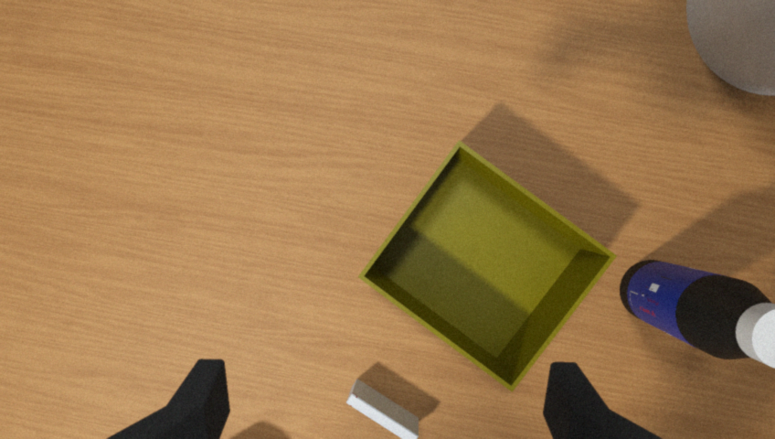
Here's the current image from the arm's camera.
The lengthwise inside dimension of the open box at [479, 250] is 11.9cm.
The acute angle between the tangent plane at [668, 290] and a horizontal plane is 90 degrees.
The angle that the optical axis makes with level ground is 87 degrees.
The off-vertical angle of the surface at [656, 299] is 0 degrees.
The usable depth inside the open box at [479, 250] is 6.1cm.
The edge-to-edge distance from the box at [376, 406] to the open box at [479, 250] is 7.1cm.
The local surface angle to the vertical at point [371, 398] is 0 degrees.
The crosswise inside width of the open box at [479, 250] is 10.5cm.
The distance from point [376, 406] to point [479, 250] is 13.8cm.
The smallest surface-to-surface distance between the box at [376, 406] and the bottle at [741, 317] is 18.0cm.
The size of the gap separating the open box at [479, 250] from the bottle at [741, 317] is 3.6cm.
